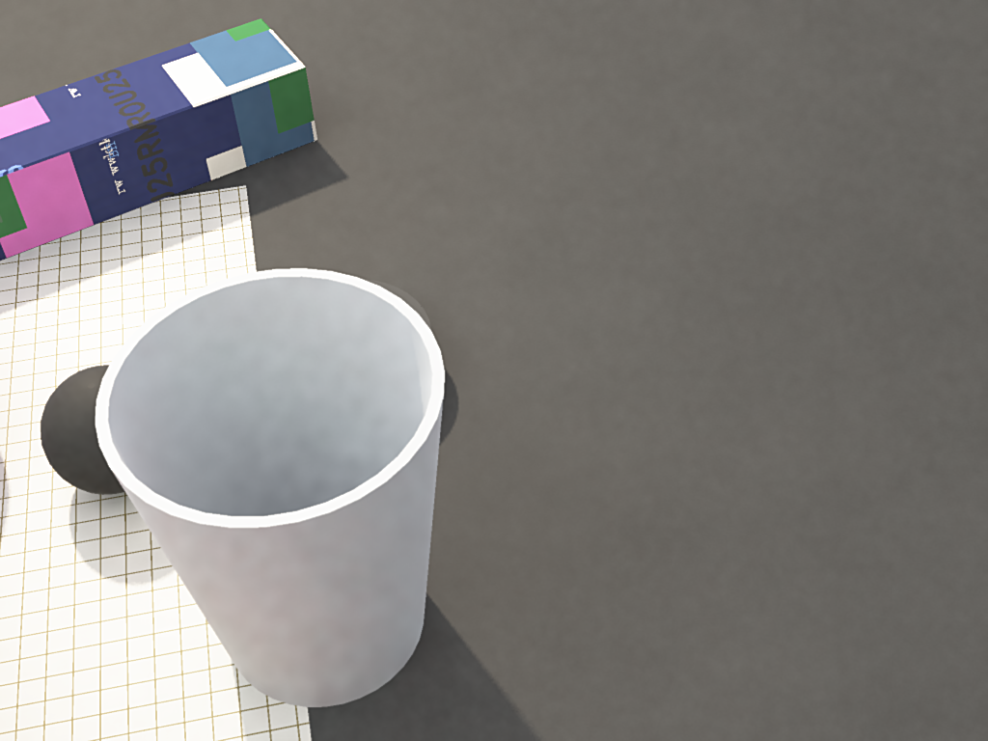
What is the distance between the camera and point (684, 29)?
24.6 inches from the camera.

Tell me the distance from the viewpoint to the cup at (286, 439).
It's roughly 15.7 inches from the lens.

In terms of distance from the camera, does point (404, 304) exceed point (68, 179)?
No.

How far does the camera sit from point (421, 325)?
13.6 inches.

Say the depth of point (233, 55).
Somewhere near 21.9 inches.

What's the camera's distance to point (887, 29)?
Close to 24.4 inches.

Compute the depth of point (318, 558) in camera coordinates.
It's about 12.6 inches away.

